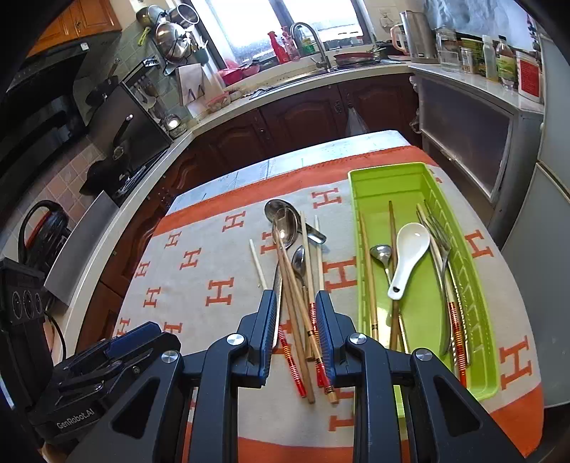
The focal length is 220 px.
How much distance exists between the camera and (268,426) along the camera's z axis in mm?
163

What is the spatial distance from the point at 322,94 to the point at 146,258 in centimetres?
92.2

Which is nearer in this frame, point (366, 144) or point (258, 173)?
point (366, 144)

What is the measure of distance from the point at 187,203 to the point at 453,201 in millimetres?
618

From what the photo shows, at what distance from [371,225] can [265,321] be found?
0.23 meters

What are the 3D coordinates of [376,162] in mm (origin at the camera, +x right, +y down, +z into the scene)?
(154, -153, 371)

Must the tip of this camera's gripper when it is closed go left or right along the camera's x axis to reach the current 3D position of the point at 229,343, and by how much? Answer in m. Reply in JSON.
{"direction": "left", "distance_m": 0.026}

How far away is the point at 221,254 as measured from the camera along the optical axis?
1.156 ft

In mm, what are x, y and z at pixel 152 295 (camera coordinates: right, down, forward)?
(-278, 100, 353)

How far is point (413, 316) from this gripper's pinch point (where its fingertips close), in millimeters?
139

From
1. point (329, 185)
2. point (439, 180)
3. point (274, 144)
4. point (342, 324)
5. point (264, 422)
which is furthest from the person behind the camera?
point (274, 144)

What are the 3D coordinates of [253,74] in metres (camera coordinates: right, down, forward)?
(-0.283, -1.164, 1.139)

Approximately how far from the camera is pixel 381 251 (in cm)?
24.3

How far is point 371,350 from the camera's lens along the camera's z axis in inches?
2.76

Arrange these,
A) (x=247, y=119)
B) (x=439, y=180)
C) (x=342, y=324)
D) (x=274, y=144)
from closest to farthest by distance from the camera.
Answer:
(x=342, y=324) → (x=439, y=180) → (x=247, y=119) → (x=274, y=144)

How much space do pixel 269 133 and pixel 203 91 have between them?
0.66 m

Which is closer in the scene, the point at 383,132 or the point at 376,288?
the point at 376,288

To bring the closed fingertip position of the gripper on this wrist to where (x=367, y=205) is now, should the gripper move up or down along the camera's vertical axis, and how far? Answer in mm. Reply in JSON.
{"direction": "up", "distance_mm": 94}

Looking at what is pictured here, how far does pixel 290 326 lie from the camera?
0.764 feet

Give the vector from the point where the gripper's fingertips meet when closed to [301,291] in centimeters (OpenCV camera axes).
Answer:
(0.7, 1.8, 12.3)

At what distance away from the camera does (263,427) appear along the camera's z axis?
16.3 centimetres

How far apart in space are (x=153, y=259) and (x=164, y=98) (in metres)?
1.06

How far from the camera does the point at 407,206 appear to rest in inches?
11.04

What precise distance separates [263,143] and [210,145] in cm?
27.7

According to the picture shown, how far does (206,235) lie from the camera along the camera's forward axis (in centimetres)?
40.7

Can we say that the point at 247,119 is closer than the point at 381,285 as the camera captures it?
No

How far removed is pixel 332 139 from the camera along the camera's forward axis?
96.4cm
